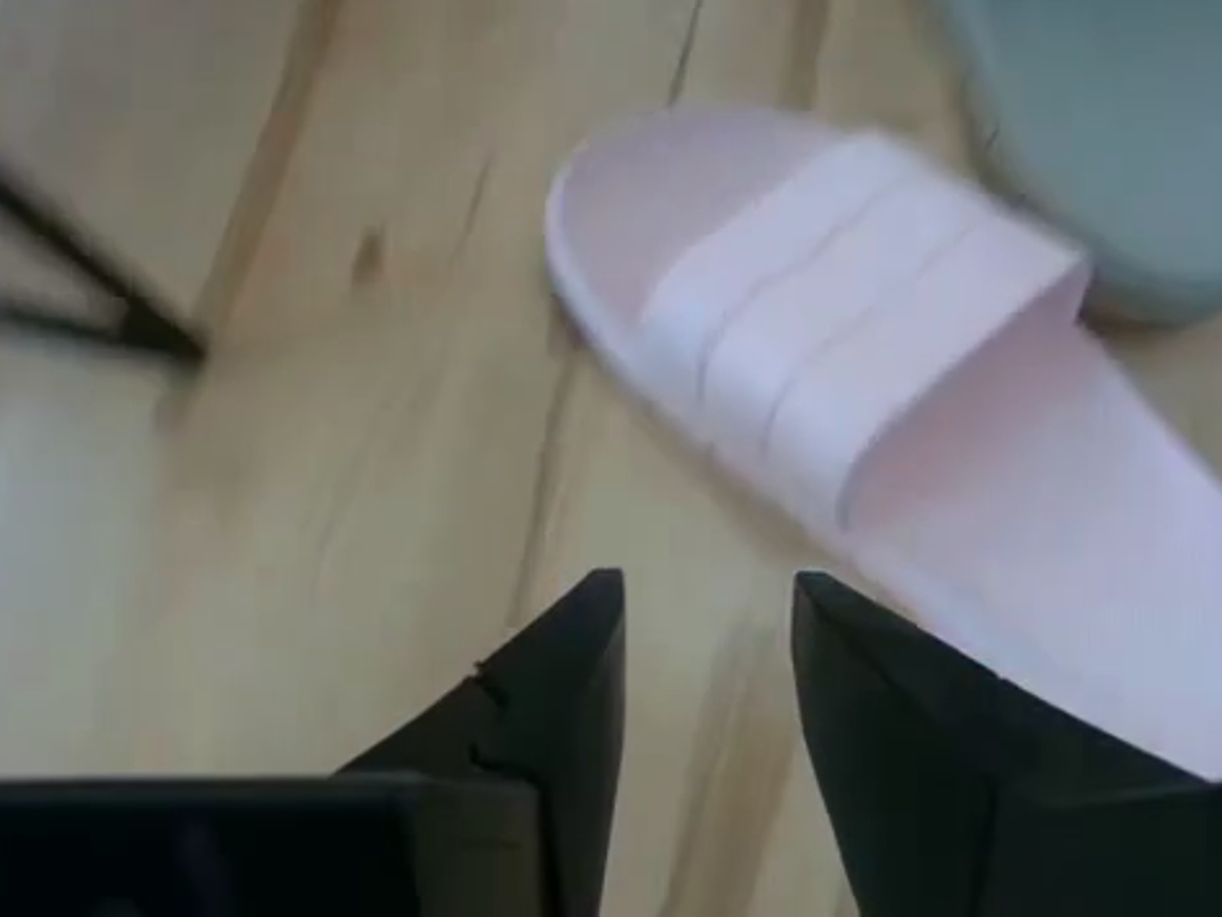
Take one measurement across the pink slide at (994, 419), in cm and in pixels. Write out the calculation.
Physical size ≈ 9.0 cm
Edge pixels: (869, 575), (1073, 322)
Apparent size = √((1073 − 869)² + (575 − 322)²) = 325 px
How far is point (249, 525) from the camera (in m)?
0.242
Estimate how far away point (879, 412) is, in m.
0.190
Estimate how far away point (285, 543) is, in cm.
24.1
